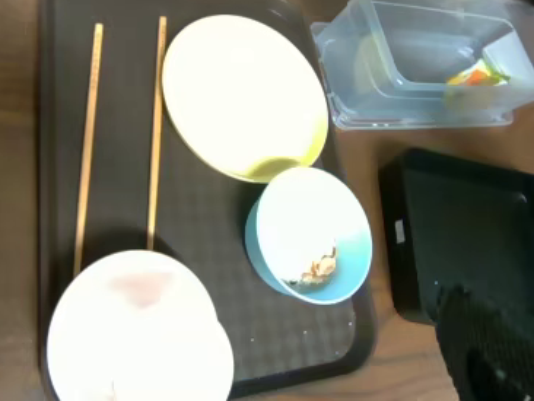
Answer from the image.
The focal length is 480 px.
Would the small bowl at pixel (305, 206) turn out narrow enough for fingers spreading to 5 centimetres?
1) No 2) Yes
1
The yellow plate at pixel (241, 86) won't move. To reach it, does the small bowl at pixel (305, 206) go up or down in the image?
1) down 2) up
2
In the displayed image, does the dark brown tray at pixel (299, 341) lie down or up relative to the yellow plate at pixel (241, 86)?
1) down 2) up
1
